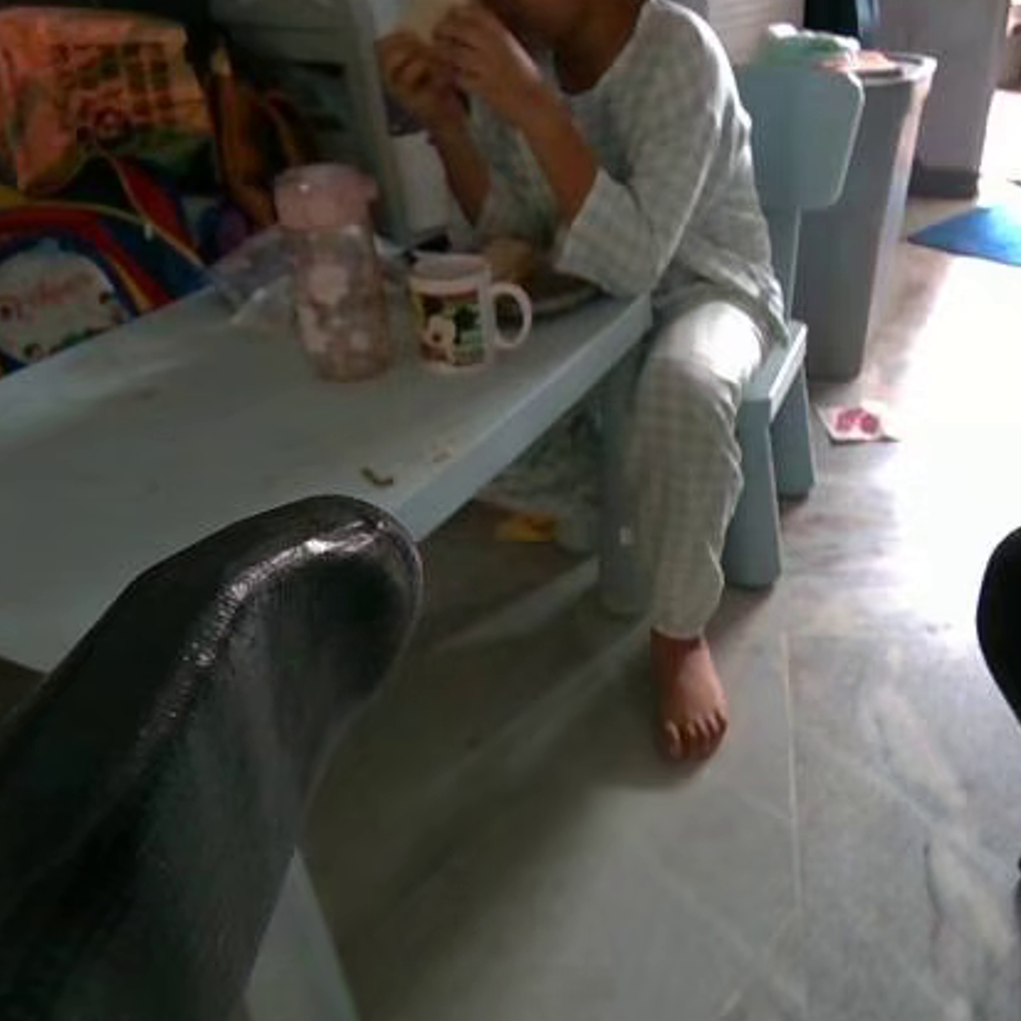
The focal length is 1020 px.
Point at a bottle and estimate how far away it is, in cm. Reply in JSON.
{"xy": [322, 199], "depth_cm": 89.3}
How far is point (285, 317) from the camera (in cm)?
108.5
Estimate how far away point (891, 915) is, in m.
1.006
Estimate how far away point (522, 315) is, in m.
0.991
